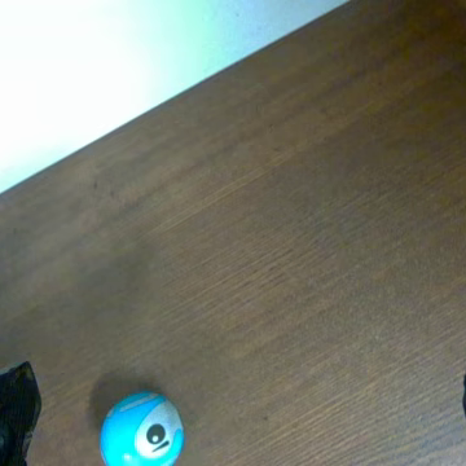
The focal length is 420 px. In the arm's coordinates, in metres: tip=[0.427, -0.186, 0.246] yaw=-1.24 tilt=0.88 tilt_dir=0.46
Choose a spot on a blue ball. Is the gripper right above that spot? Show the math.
Blue ball: at (144, 435)
Where the gripper would land: (293, 415)
Error right in the picture ≈ -0.098 m
Error up in the picture ≈ -0.014 m
Picture right, in the arm's axes = (cos(yaw), sin(yaw)) = (cos(-1.24), sin(-1.24)) = (0.325, -0.946)
Picture up, in the arm's axes = (-sin(yaw), cos(yaw)) = (0.946, 0.325)
Move = error right × picture right + error up × picture up = -0.098 × (0.325, -0.946) + (-0.014) × (0.946, 0.325) = (-0.045, 0.088) m
New position = tip + move = (0.427, -0.186) + (-0.045, 0.088) = (0.382, -0.098) m
Distance to move = √((-0.045)² + 0.088²) = 0.099 m
Lined up (within 0.02 m)? 0.099 ≥ 0.02, so no
